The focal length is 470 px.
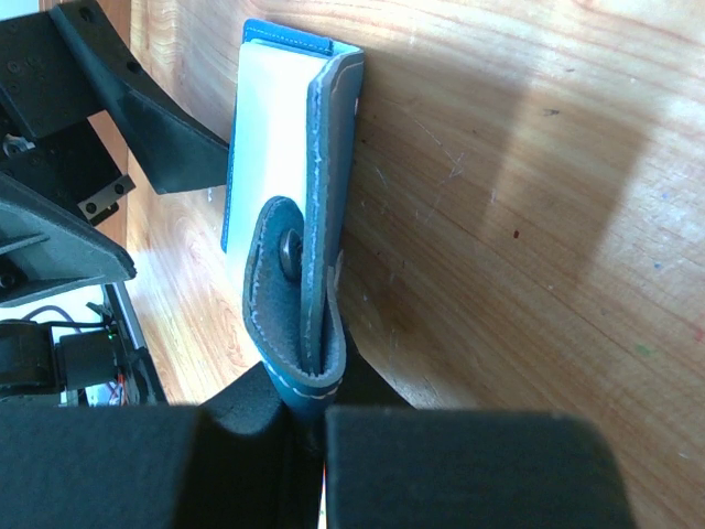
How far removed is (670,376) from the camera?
0.08 metres

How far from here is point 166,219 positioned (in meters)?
0.35

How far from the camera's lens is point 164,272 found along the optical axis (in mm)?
374

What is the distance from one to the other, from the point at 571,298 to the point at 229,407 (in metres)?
0.07

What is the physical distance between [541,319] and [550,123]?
1.62 inches

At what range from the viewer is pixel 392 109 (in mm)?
136

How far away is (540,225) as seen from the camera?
0.334ft

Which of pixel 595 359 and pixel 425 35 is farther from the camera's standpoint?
pixel 425 35

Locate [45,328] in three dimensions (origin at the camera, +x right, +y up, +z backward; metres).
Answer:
(-0.332, -0.070, -0.501)

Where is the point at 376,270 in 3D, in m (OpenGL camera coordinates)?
(0.007, -0.002, -0.150)

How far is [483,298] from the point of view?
0.382 ft

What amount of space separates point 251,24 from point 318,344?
135mm

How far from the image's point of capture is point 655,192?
8.3cm

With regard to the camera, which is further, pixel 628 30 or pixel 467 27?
pixel 467 27

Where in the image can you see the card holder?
[333,165]

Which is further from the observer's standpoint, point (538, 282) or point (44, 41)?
point (44, 41)

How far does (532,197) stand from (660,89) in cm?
3.0

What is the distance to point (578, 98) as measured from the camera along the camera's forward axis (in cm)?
9.2
